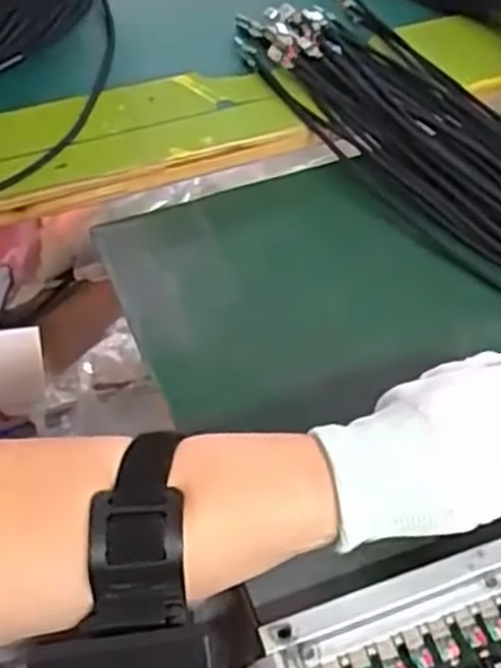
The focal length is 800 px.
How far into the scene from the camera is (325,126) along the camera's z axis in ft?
1.745

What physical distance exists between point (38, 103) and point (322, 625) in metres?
0.385

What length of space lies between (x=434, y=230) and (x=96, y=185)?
210mm

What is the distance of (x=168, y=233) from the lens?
19.27 inches

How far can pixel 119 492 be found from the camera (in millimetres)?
324

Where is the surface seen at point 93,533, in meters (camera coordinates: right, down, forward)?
(-0.060, 0.076, 0.320)

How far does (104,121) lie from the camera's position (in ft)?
1.730

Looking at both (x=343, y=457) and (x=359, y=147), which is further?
(x=359, y=147)

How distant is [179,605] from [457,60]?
43.2 cm

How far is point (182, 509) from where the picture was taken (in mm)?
320

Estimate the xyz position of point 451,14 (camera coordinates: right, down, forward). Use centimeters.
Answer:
(15.4, -24.5, 59.6)

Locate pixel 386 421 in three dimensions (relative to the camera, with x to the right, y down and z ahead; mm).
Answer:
(58, 37, 338)

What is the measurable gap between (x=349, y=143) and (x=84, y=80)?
18.9cm

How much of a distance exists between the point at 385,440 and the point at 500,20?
1.238 ft

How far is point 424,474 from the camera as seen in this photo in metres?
0.332

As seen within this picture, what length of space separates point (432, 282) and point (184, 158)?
17.5 cm

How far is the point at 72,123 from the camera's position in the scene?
20.80 inches

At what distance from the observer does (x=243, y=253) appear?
47.2 centimetres

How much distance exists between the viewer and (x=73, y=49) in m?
0.576

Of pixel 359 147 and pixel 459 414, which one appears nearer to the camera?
pixel 459 414
